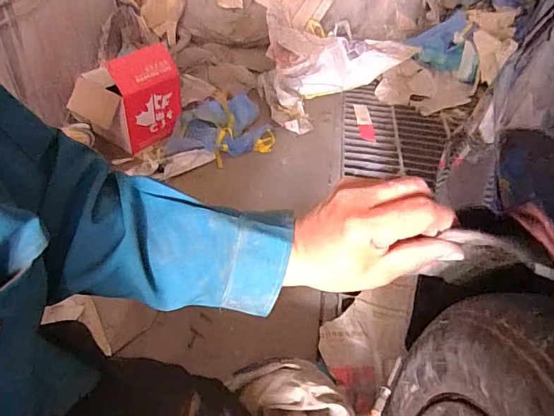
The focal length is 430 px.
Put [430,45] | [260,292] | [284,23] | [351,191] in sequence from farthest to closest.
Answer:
[430,45], [284,23], [260,292], [351,191]

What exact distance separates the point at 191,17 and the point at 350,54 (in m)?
0.651

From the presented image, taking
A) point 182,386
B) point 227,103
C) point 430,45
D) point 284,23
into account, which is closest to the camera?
point 182,386

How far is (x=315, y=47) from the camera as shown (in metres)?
1.669

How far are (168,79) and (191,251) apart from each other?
3.409ft

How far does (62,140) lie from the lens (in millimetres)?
372

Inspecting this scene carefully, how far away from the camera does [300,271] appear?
38.7cm

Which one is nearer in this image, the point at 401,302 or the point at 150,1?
the point at 401,302

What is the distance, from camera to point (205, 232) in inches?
14.91

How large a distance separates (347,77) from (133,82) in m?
0.862

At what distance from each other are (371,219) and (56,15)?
141.2cm

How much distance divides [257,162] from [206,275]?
3.201 ft

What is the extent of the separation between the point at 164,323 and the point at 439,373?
60.0 centimetres

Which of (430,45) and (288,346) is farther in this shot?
(430,45)

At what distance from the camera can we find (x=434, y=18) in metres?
2.128

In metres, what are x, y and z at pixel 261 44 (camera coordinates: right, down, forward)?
(-0.068, -0.688, 1.800)

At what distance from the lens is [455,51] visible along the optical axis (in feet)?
6.136

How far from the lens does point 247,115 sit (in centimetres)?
150.3

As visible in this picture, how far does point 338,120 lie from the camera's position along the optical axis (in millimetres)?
1536

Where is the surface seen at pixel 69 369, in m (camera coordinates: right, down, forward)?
(-0.249, 0.193, 0.506)

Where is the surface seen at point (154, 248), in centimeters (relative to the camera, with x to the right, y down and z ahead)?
(-10.9, 3.6, 37.7)

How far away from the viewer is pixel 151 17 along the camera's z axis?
1640 mm

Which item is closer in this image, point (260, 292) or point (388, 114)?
point (260, 292)
